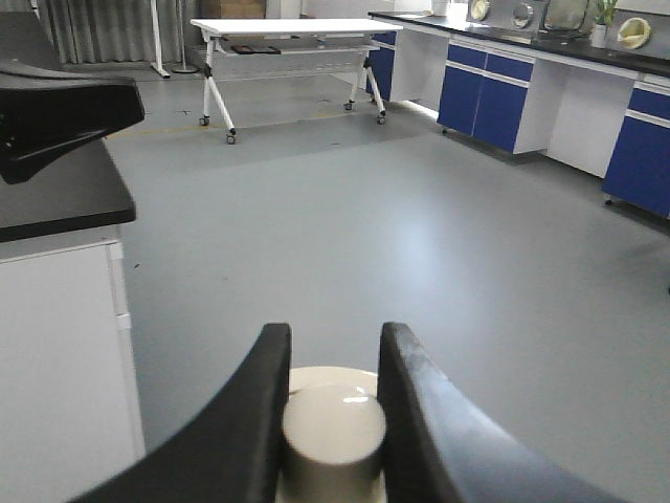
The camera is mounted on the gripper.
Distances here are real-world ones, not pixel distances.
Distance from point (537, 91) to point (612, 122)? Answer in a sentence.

The direct distance between point (612, 122) and point (537, 91) works out to 0.47 m.

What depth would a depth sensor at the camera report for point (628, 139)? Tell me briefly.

The picture puts point (628, 139) at a depth of 2.74 m.

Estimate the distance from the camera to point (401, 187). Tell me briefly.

The camera sees point (401, 187) at a depth of 3.05 m.

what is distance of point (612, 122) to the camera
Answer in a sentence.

From where the picture was taken, point (612, 122) is about 3.13 m away.

